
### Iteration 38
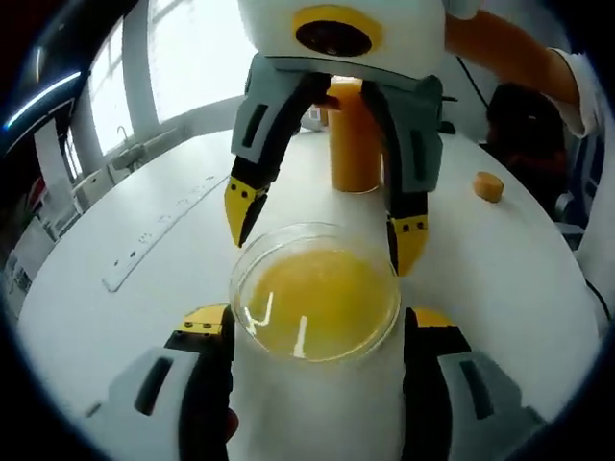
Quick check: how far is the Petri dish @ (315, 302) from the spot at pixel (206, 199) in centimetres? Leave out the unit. 24.8
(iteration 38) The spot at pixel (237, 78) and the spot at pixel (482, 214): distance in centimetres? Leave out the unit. 143.7
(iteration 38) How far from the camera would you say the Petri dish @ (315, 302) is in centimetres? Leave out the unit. 13.6

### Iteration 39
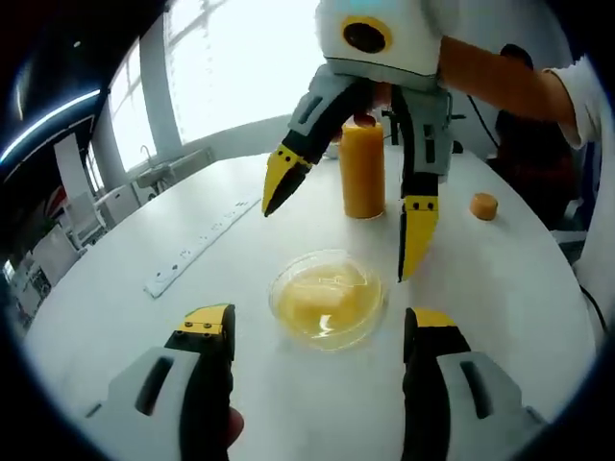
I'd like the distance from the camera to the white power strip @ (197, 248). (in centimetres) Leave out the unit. 31.8
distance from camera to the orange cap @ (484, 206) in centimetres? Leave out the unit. 22.7
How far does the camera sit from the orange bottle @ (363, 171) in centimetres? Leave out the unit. 26.6
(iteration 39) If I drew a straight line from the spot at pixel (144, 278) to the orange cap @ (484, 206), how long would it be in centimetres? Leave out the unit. 58.6
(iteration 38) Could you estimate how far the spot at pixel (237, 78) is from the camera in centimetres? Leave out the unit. 101.9
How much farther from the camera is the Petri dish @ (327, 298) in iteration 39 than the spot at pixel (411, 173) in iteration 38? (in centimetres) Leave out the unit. 9.2
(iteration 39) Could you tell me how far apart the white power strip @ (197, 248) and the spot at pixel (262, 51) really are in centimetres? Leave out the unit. 137.1
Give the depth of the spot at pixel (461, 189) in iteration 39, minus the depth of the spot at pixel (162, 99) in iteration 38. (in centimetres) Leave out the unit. -83.6
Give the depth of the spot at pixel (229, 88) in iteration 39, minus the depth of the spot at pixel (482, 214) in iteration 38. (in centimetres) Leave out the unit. 99.4
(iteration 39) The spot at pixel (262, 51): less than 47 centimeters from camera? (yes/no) no
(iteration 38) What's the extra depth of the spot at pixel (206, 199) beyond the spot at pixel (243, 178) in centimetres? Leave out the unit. 17.0
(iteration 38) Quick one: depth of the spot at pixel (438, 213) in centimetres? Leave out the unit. 20.4
